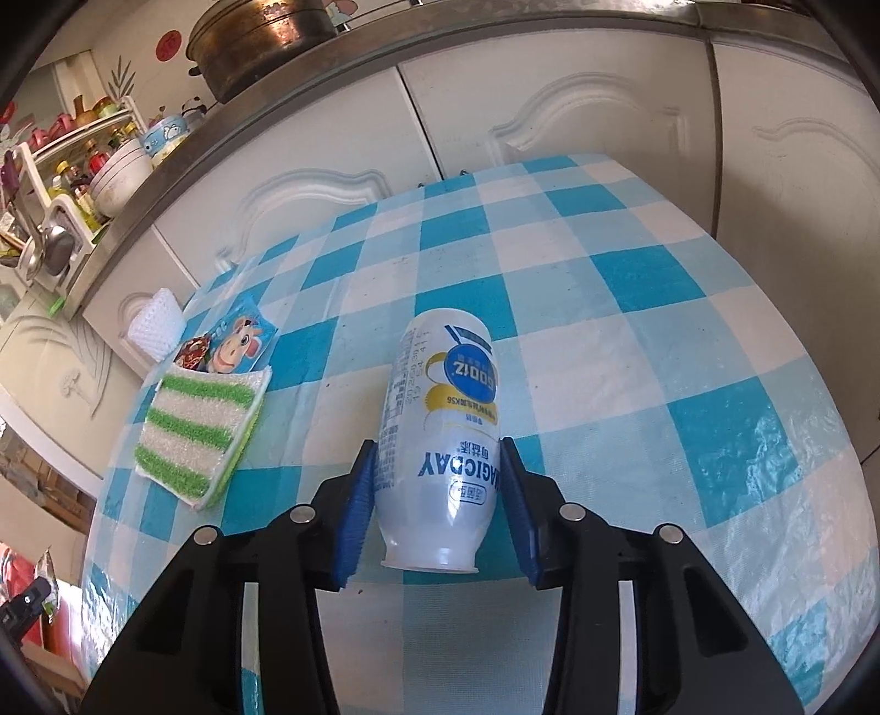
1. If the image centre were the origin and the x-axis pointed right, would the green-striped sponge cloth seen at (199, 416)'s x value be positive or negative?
negative
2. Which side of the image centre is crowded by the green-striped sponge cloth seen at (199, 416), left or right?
left
